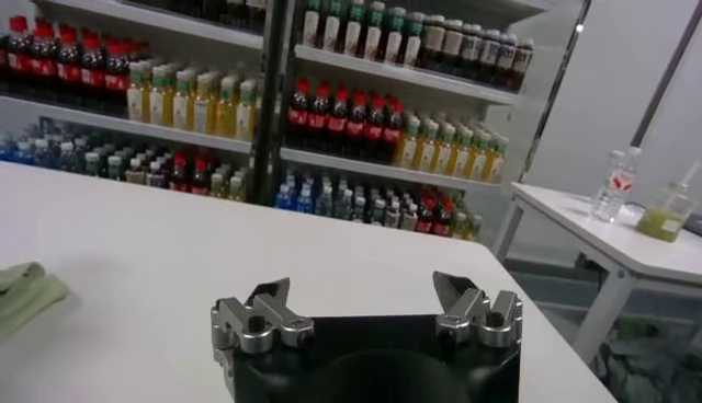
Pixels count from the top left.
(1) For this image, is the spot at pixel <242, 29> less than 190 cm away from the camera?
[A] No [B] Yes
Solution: [B] Yes
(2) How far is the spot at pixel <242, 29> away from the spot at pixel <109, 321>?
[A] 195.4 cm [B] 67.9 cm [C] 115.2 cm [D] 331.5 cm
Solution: [C] 115.2 cm
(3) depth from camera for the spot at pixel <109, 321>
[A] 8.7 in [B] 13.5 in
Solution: [B] 13.5 in
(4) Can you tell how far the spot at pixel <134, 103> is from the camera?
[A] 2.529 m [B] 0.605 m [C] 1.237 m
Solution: [C] 1.237 m
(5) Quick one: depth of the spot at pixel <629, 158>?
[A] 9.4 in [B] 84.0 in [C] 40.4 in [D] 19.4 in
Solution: [C] 40.4 in
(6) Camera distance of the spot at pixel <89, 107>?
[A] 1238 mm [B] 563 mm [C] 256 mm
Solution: [A] 1238 mm
